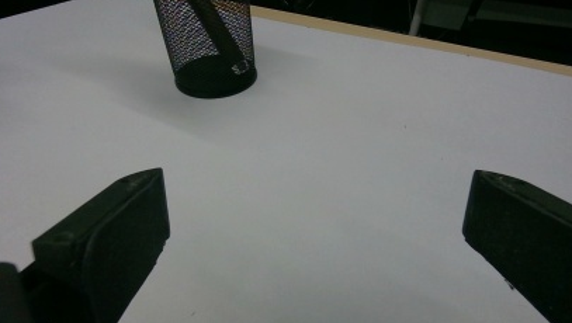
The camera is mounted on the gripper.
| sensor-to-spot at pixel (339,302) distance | 15.0 cm |
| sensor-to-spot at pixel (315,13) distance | 191.0 cm |
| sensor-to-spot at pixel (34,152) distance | 23.3 cm |
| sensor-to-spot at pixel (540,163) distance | 22.0 cm |
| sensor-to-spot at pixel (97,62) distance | 34.3 cm |
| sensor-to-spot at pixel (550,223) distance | 6.0 cm |
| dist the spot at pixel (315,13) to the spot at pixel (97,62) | 181.4 cm |
